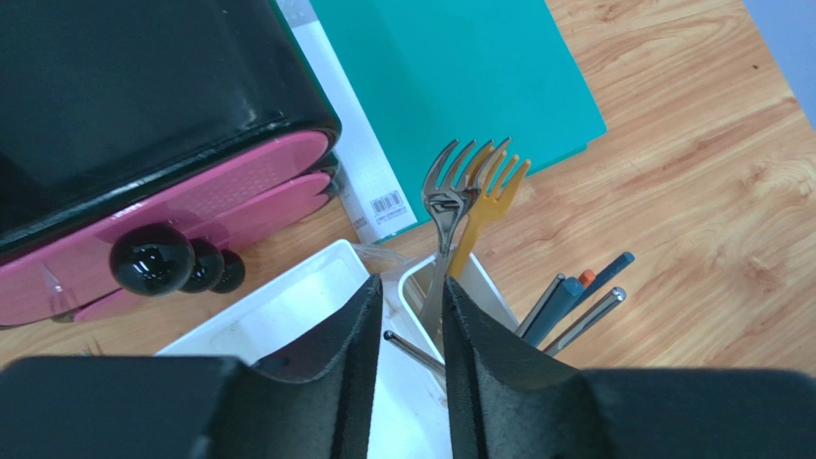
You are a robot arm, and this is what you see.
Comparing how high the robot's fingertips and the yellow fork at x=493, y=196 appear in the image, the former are lower.
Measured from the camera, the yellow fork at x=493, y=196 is 7.3 inches away.
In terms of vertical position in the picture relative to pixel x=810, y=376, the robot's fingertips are further up.
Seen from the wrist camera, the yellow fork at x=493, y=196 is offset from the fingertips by 1.4 inches right.
